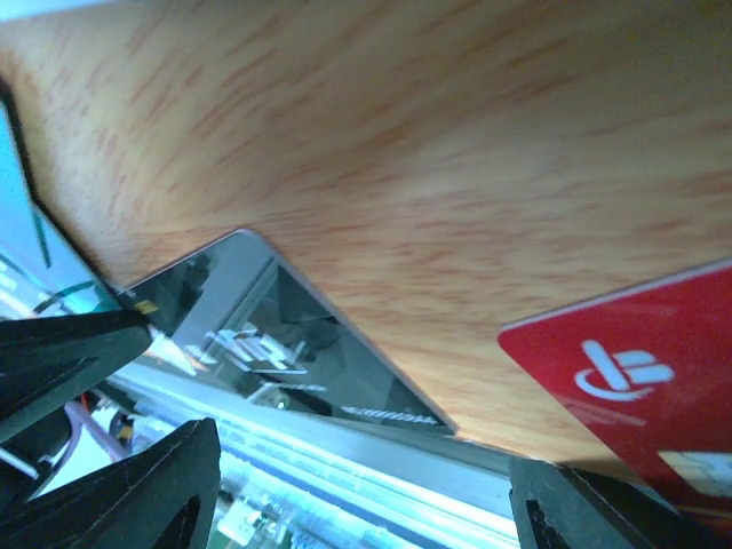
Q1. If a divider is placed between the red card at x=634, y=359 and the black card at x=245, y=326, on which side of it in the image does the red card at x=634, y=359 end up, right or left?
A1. right

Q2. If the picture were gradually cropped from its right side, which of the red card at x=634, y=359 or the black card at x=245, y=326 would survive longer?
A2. the black card

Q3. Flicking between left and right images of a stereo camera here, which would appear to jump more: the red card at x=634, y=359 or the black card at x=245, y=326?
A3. the red card

